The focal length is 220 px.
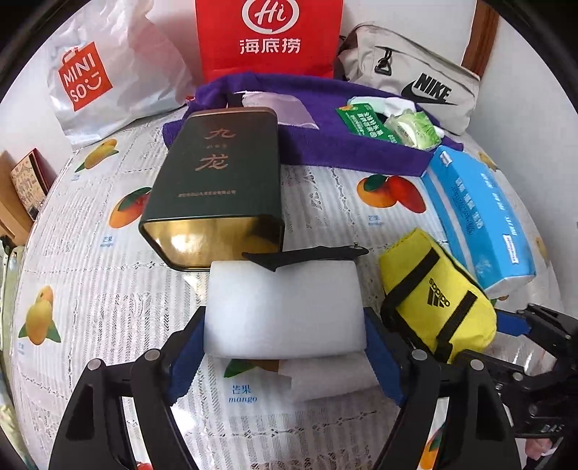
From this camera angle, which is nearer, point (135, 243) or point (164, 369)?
point (164, 369)

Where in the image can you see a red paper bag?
(271, 36)

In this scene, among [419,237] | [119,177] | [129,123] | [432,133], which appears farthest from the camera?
[129,123]

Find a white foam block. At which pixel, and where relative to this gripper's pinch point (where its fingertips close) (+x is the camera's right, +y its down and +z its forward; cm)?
(284, 307), offset (0.0, -0.8, -2.8)

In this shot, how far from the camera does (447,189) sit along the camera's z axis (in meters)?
0.173

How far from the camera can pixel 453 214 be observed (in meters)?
0.167

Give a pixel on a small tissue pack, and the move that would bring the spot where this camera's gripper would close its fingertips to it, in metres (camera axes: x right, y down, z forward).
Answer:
[412, 130], offset (0.160, -0.187, 0.085)

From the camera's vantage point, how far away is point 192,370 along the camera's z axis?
7.9 cm

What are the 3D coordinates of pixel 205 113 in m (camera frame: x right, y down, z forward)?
(-0.065, -0.112, 0.147)

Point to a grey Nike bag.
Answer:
(415,76)

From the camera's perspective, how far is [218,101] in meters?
0.232

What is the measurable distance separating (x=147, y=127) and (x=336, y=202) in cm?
29.6

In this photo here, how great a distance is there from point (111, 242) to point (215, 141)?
13.0 cm

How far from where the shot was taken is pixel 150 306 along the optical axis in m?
0.132

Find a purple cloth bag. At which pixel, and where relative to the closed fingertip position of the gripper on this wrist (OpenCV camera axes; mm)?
(318, 145), offset (31, -135, 61)

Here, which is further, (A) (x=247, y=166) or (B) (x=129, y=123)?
(B) (x=129, y=123)

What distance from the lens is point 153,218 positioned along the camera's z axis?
0.097 metres

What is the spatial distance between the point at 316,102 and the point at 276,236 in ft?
0.941

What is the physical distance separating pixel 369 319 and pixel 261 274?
0.058 metres

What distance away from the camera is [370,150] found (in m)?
0.193

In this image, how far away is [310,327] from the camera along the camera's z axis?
0.099 m

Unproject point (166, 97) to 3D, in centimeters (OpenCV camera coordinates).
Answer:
(-17.9, -23.2, 23.9)

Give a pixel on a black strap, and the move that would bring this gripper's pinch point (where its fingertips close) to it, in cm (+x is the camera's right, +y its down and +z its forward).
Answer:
(307, 255), offset (1.2, -3.3, -1.3)
